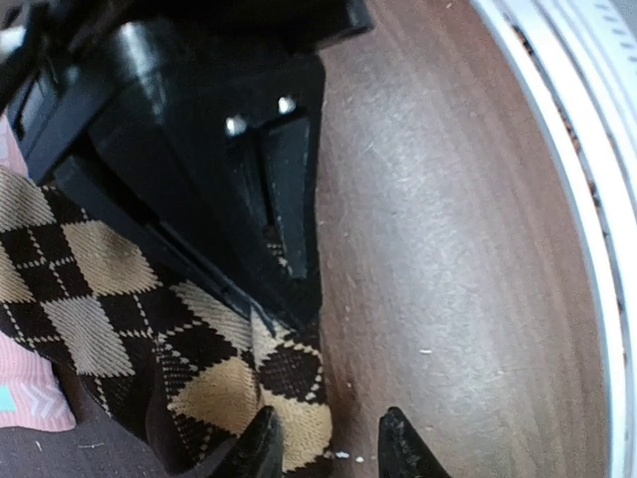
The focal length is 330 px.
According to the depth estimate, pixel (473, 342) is 4.6 inches from the camera.
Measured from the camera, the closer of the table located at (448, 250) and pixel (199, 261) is pixel (199, 261).
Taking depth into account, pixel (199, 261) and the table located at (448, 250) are 3.4 inches apart.
